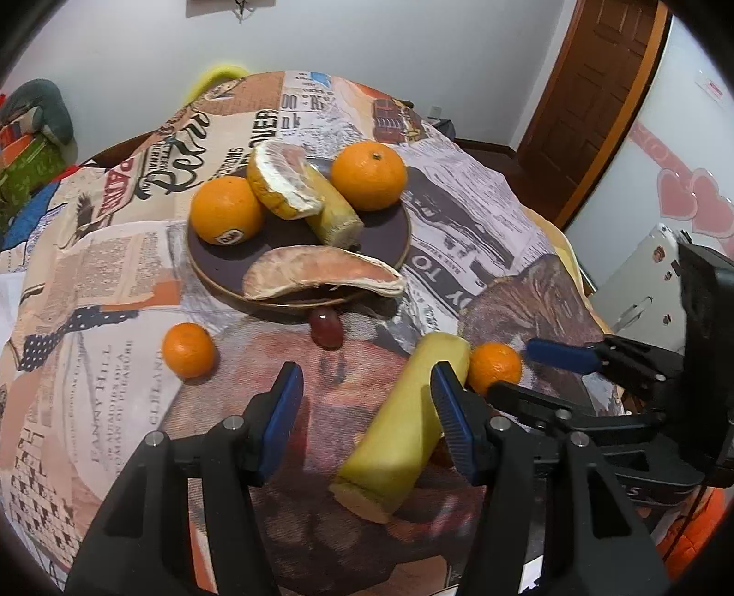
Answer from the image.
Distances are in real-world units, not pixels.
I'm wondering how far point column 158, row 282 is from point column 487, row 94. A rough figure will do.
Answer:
86 inches
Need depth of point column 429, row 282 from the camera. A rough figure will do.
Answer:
9 inches
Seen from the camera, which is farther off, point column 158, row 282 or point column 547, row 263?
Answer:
point column 547, row 263
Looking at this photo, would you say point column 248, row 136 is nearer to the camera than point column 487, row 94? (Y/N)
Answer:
Y
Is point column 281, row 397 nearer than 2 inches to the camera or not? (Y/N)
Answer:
N
